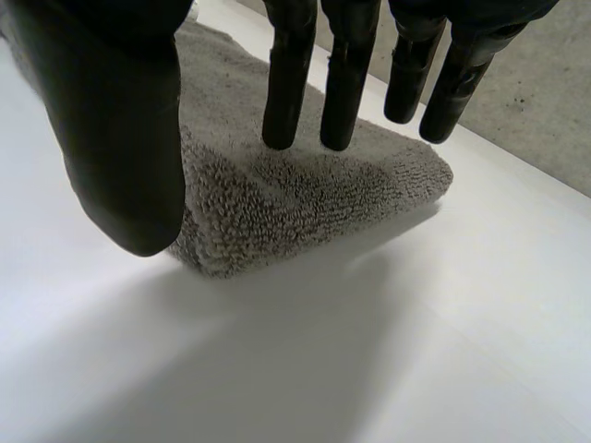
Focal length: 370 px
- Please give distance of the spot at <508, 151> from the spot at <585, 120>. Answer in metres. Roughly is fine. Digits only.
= 0.11
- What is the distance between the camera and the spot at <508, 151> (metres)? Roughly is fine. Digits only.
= 0.60
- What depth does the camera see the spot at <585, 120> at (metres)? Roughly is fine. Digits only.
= 0.54
